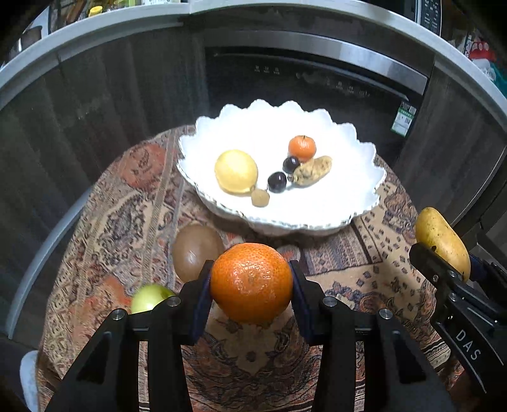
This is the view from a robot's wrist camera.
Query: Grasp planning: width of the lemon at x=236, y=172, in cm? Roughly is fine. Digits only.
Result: 5
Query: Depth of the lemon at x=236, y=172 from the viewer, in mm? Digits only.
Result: 233
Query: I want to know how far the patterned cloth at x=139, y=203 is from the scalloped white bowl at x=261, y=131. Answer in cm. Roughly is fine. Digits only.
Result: 24
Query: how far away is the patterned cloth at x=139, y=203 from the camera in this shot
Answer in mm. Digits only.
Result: 258
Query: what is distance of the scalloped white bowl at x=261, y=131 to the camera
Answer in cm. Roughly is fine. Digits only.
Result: 33
